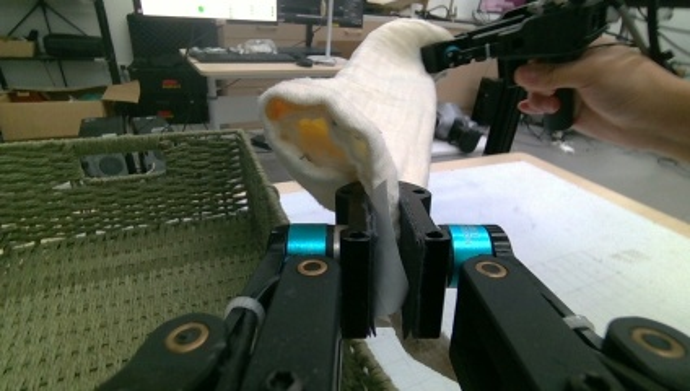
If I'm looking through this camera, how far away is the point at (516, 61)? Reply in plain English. It's about 29.8 centimeters away.
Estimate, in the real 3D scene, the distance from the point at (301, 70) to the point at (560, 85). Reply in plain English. Estimated: 140.1 centimeters.
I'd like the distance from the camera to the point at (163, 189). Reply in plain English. Depth: 40.8 centimeters.
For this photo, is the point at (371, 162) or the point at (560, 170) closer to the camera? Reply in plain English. The point at (371, 162) is the nearer one.
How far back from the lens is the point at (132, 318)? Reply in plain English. It's roughly 30.8 centimeters from the lens.
